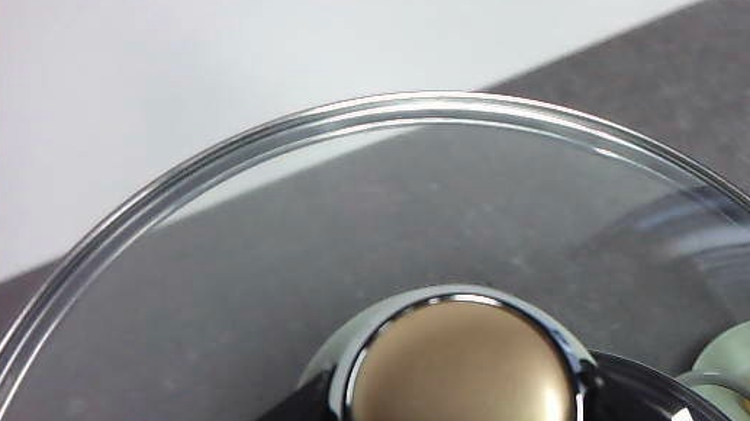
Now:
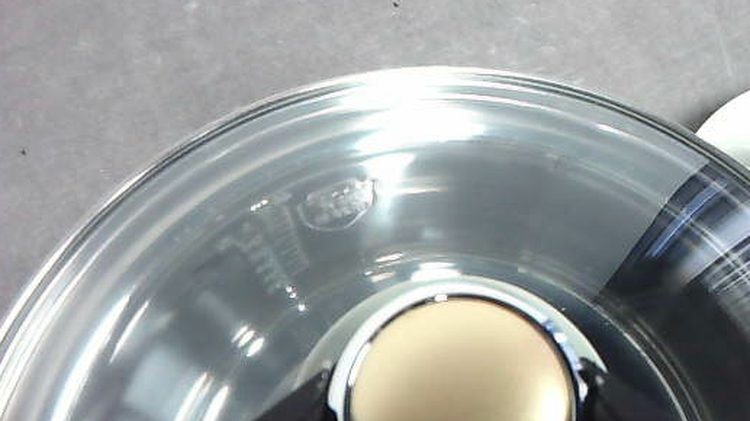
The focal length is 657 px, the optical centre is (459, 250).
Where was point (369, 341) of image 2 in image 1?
moved
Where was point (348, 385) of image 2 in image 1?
moved
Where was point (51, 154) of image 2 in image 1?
hidden
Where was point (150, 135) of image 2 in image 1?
hidden
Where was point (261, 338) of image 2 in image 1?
out of view
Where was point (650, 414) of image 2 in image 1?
on the gripper
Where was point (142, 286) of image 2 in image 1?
out of view
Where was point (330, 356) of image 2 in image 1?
moved
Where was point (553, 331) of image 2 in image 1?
moved
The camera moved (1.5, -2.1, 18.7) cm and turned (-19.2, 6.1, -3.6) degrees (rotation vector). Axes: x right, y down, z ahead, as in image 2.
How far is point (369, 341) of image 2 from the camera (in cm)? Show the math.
Same point in image 1: it moved, so can't triangulate
Estimated depth: about 11.9 cm
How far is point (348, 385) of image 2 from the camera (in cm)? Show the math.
Same point in image 1: it moved, so can't triangulate
Estimated depth: about 11.6 cm
